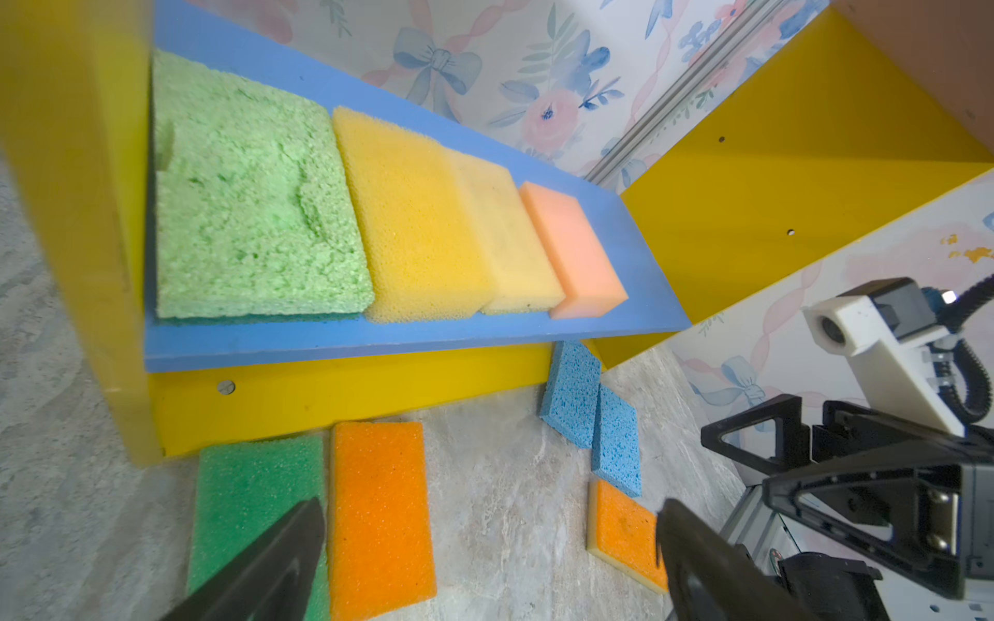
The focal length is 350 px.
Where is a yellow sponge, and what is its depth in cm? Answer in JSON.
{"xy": [433, 281], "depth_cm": 17.0}
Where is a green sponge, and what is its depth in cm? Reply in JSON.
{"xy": [257, 229], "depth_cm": 13.6}
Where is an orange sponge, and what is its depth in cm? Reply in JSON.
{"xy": [619, 520], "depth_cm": 38.1}
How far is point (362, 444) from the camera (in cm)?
25.9
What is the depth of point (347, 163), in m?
0.173
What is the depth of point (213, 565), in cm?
18.6
